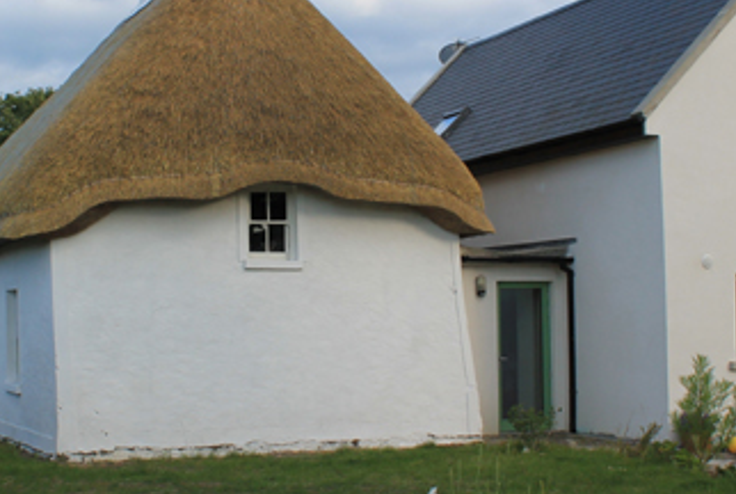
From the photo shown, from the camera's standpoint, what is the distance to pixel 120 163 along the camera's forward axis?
12836 mm

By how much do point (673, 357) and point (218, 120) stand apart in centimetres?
641

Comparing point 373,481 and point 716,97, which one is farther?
point 716,97

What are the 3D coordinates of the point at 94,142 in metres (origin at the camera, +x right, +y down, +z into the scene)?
(-3.21, -1.22, 13.01)

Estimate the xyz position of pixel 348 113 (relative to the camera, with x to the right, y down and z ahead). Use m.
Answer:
(-0.26, -1.70, 14.35)

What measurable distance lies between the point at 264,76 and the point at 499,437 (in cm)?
584

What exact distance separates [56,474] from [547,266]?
7805 mm

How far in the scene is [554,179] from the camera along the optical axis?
1680 centimetres

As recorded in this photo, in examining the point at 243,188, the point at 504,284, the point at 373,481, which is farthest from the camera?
the point at 504,284

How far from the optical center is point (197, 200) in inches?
511

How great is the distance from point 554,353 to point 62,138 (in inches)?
298

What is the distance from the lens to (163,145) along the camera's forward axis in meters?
13.1

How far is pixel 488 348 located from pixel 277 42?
5166 millimetres

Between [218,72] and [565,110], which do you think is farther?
[565,110]

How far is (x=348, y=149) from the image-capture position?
1387 cm

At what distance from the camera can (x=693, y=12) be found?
15.9m

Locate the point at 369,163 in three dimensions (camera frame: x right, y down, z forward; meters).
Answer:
(0.00, -1.03, 13.92)

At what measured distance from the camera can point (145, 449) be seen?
13002mm

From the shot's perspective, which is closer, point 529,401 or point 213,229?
point 213,229

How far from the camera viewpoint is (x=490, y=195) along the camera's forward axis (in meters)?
18.3

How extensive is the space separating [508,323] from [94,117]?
6670 mm

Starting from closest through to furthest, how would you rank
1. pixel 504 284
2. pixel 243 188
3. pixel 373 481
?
pixel 373 481
pixel 243 188
pixel 504 284

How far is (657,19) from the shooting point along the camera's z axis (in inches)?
656
